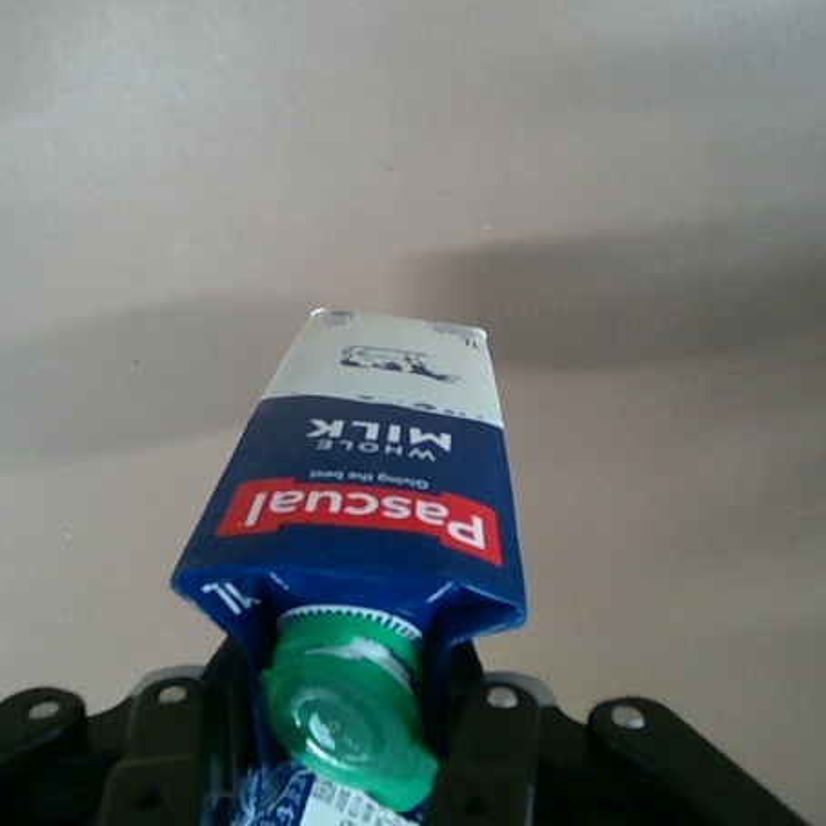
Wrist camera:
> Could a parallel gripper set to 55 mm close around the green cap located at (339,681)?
yes
